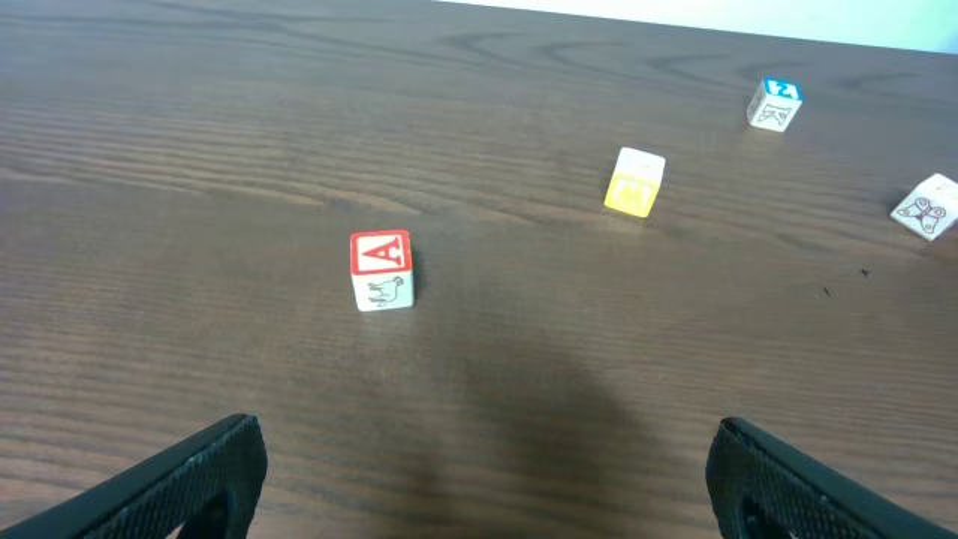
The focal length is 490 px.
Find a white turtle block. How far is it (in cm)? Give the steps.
Position in the image: (776, 102)
Edges: (756, 94), (794, 115)
Apparent size = √((794 − 756)² + (115 − 94)²) = 43 px
True size ≈ 3.5 cm
Depth = focal length × true size / apparent size = 490 × 3.5 / 43 = 39.9 cm
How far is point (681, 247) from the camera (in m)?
0.31
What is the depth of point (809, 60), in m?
0.52
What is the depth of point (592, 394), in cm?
23.9
